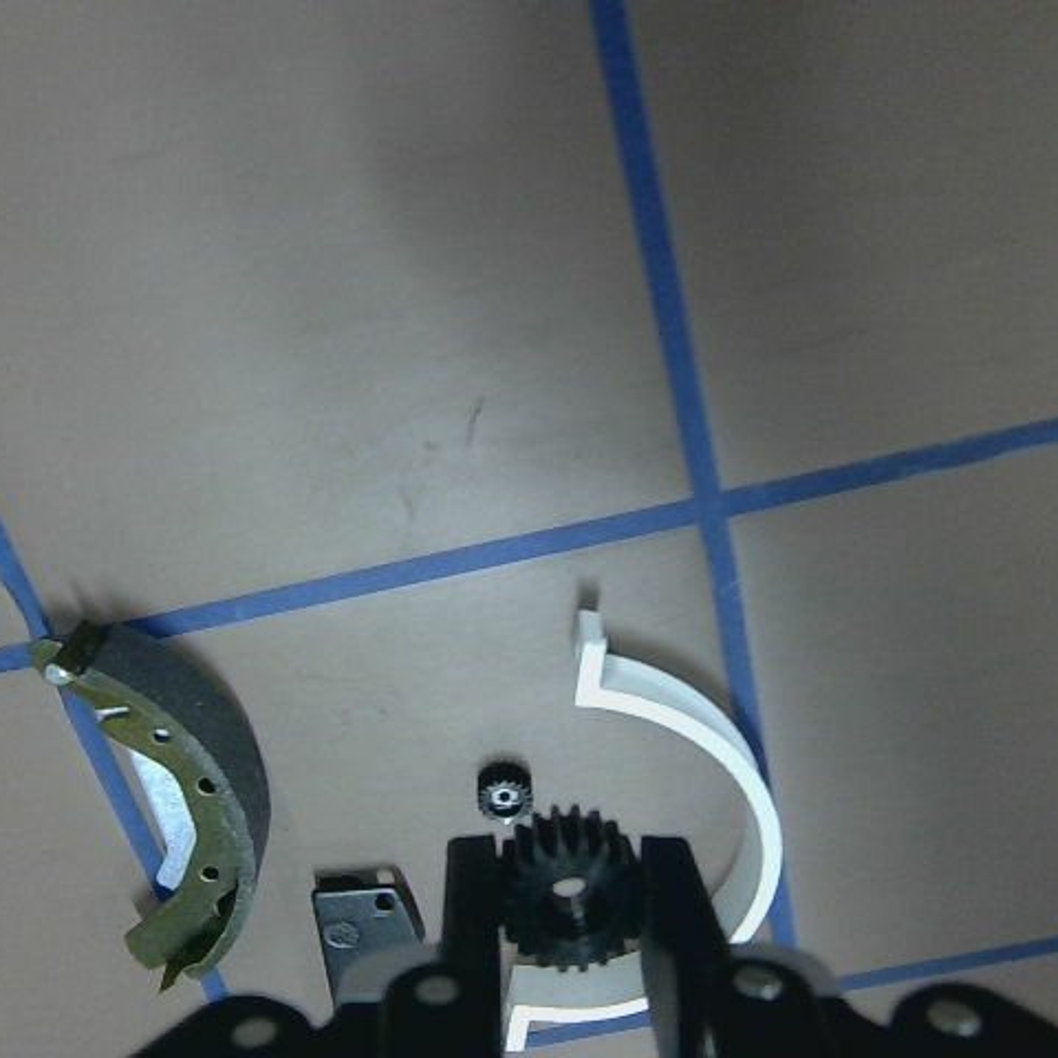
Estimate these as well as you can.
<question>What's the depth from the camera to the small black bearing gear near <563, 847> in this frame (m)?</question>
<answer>Roughly 0.150 meters from the viewpoint.</answer>
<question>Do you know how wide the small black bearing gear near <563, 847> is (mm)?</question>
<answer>About 19 millimeters, judging by the image.</answer>
